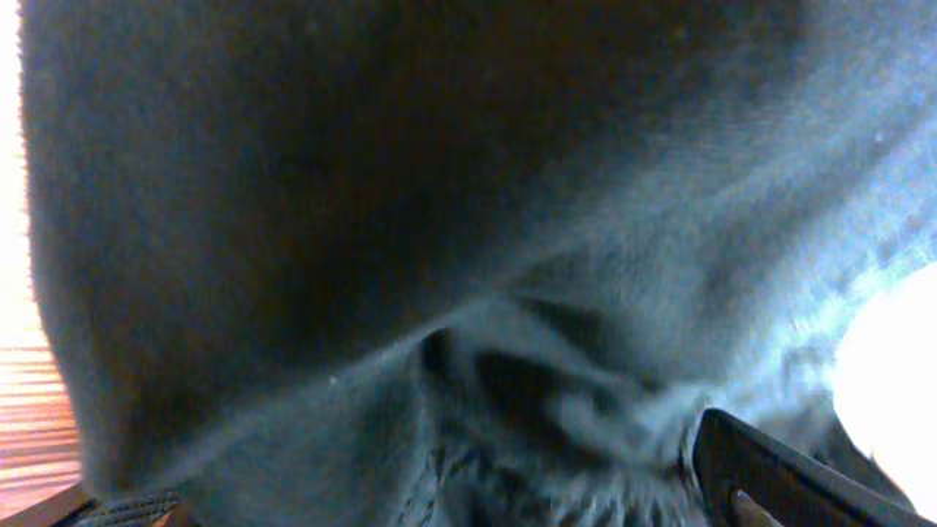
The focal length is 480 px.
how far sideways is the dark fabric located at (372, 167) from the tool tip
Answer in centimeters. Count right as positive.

-1.6

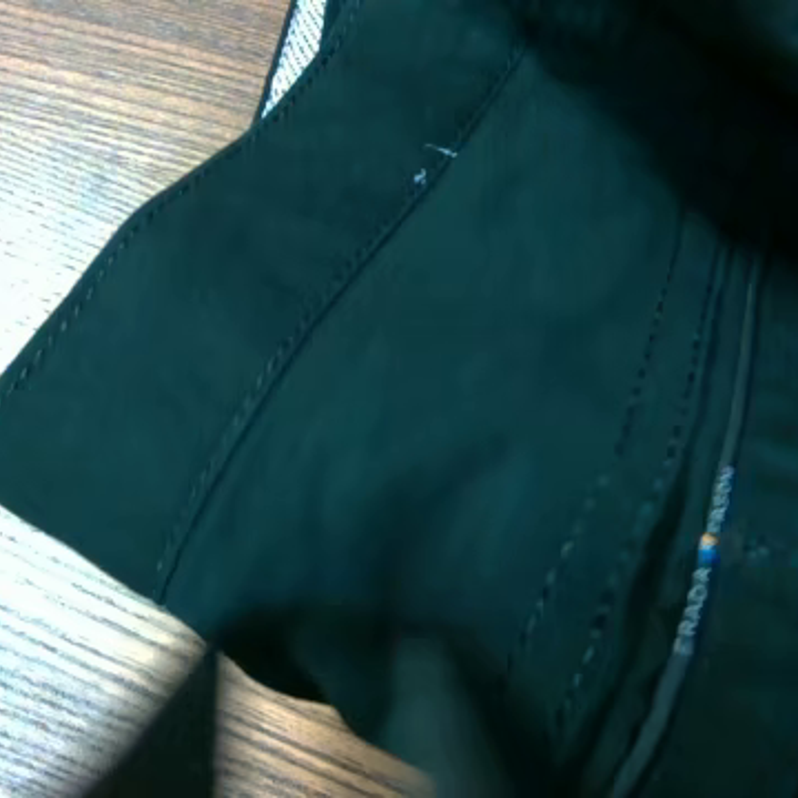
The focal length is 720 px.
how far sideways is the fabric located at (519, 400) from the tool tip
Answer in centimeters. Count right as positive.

3.8

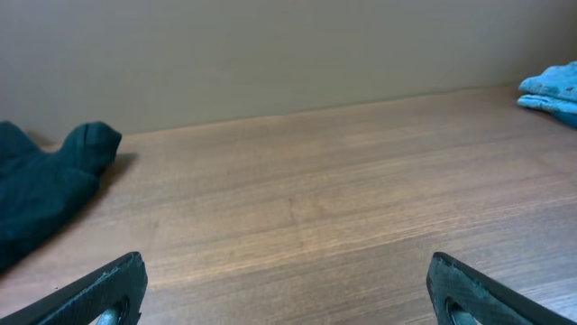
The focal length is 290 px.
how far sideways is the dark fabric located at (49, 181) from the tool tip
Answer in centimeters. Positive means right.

-30.3

